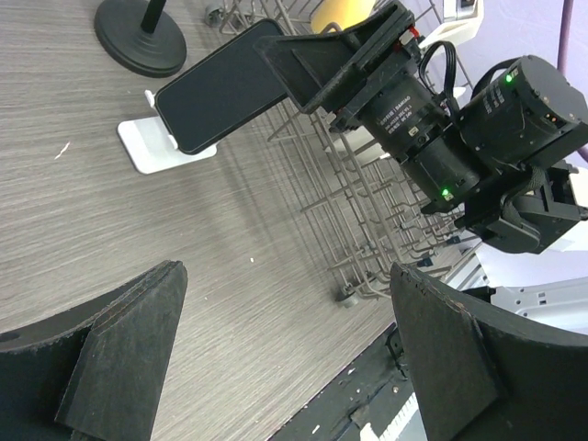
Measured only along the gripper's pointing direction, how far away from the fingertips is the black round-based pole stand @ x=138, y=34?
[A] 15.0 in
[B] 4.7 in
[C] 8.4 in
A
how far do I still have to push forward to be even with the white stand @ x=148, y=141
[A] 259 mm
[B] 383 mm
A
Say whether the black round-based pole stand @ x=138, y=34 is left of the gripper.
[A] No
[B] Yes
B
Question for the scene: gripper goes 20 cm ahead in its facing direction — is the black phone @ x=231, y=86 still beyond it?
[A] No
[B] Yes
B
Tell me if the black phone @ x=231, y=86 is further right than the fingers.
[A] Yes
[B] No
B
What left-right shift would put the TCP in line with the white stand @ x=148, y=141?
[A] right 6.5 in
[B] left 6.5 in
B
